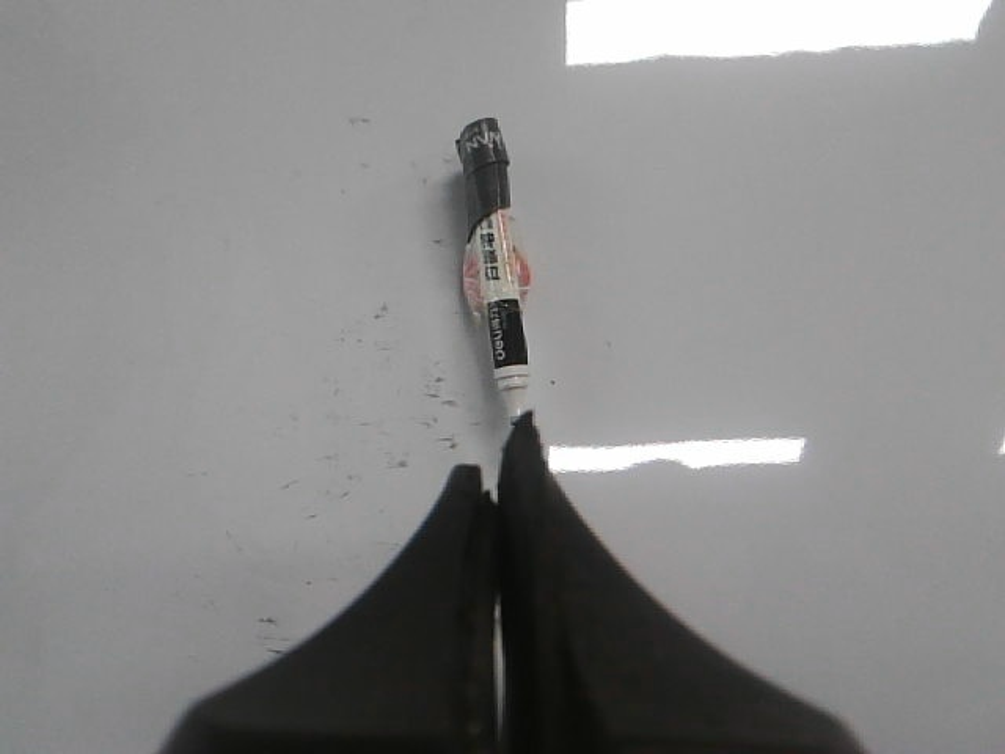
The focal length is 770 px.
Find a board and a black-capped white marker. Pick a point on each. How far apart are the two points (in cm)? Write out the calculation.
Board: at (189, 236), depth ~ 34.8 cm
Black-capped white marker: at (495, 269), depth ~ 32.2 cm
Difference across the image ~ 13.9 cm
Depth difference = 34.8 - 32.2 = 2.6 cm
Total distance = sqrt(difference across the image**2 + depth difference**2) = sqrt(13.9**2 + 2.6**2) = 14.1 cm
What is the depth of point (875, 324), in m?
0.345
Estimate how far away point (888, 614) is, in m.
0.321
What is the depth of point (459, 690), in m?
0.063
